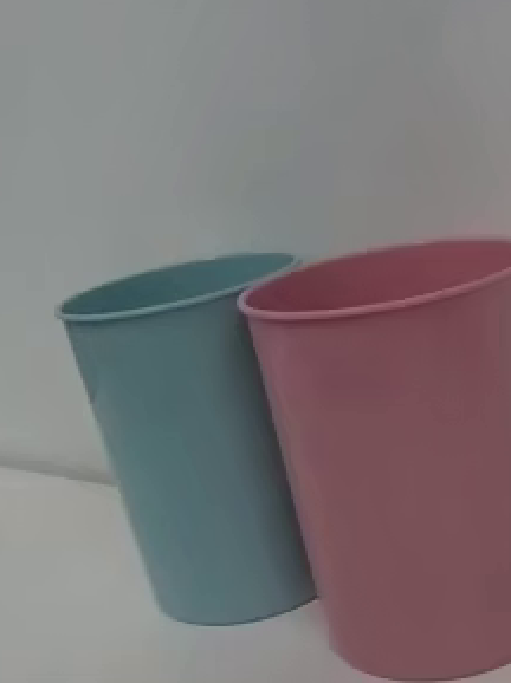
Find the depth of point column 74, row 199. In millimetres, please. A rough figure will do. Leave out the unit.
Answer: 851
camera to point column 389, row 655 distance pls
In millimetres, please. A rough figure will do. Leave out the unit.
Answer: 515
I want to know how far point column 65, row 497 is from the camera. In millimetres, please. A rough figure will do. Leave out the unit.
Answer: 948
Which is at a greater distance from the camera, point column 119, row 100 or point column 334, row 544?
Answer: point column 119, row 100
